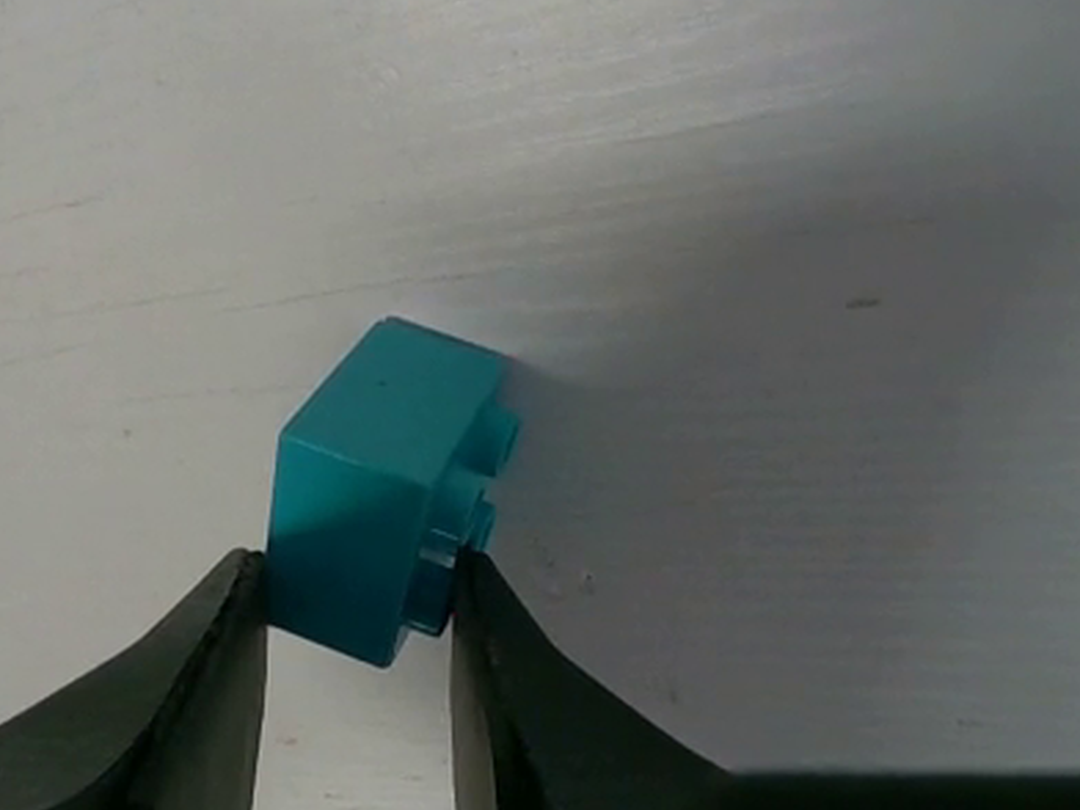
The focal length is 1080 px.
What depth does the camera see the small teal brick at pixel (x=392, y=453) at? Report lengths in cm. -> 12.4
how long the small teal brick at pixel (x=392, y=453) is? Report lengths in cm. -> 4.4
